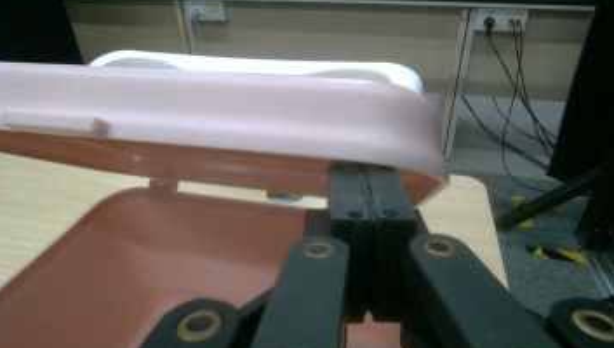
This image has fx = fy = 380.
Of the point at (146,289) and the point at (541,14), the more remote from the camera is the point at (541,14).
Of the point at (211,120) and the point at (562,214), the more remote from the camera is the point at (562,214).
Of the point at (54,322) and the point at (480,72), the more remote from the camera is the point at (480,72).
